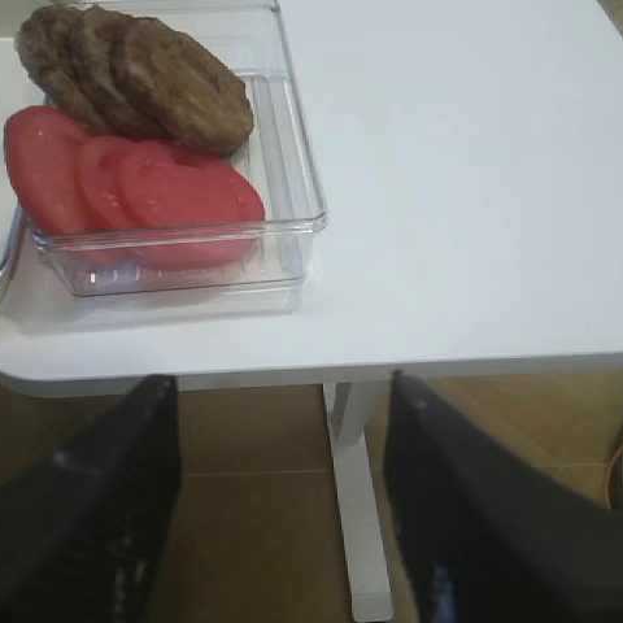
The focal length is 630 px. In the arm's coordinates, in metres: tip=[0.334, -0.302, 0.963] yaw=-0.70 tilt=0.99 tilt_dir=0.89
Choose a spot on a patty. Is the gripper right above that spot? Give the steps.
Patty: pixel (165, 72)
Where the gripper would land: (288, 606)
Error right in the image ≈ -0.067 m
Error up in the image ≈ 0.258 m
Image right, in the arm's axes = (cos(yaw), sin(yaw)) = (cos(-0.70), sin(-0.70)) = (0.765, -0.644)
Image up, in the arm's axes = (-sin(yaw), cos(yaw)) = (0.644, 0.765)
Move = error right · image right + error up · image up = -0.067 · (0.765, -0.644) + 0.258 · (0.644, 0.765) = (0.115, 0.241) m
New position = tip + move = (0.334, -0.302) + (0.115, 0.241) = (0.449, -0.061) m
Length of the move = √(0.115² + 0.241²) = 0.267 m
Lined up (within 0.02 m)? 0.267 ≥ 0.02, so no
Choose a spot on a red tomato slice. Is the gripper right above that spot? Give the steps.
Red tomato slice: pixel (43, 139)
Where the gripper would land: (288, 606)
Error right in the image ≈ -0.114 m
Error up in the image ≈ 0.186 m
Image right, in the arm's axes = (cos(yaw), sin(yaw)) = (cos(-0.70), sin(-0.70)) = (0.765, -0.644)
Image up, in the arm's axes = (-sin(yaw), cos(yaw)) = (0.644, 0.765)
Move = error right · image right + error up · image up = -0.114 · (0.765, -0.644) + 0.186 · (0.644, 0.765) = (0.033, 0.216) m
New position = tip + move = (0.334, -0.302) + (0.033, 0.216) = (0.367, -0.086) m
Length of the move = √(0.033² + 0.216²) = 0.219 m
Lined up (within 0.02 m)? 0.219 ≥ 0.02, so no
